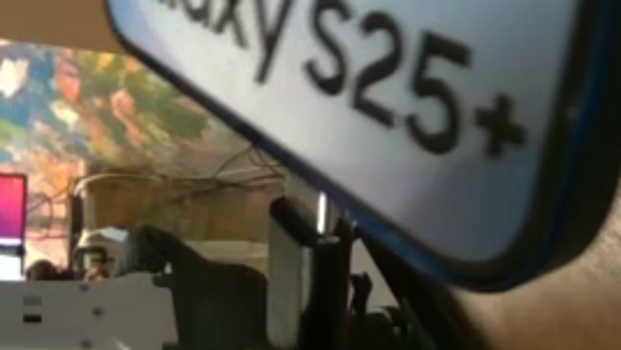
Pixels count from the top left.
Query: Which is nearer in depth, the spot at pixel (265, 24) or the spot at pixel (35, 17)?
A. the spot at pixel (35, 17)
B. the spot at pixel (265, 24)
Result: B.
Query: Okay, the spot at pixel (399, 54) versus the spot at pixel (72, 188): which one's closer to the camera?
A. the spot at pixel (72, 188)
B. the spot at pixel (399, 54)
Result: B.
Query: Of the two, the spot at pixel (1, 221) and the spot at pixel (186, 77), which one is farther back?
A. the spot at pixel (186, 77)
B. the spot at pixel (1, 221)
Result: B.
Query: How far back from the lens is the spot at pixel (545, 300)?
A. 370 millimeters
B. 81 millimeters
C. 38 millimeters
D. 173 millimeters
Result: A.
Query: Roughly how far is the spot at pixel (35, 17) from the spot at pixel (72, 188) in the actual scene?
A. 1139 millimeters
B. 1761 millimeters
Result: B.
